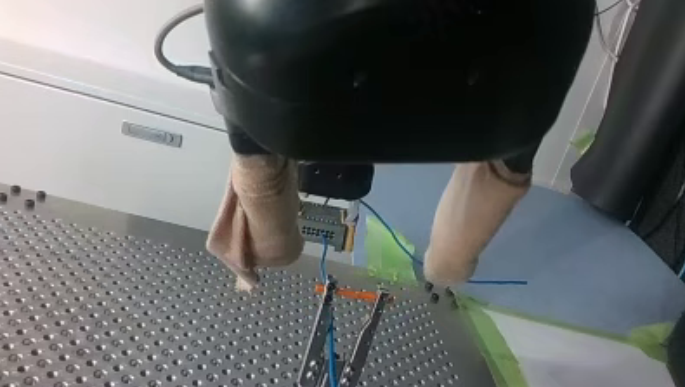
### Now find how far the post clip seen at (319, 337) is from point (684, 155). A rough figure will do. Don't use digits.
one thousand eighty-three millimetres

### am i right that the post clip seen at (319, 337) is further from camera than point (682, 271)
no

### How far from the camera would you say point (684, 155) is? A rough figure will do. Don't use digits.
one thousand eighty millimetres

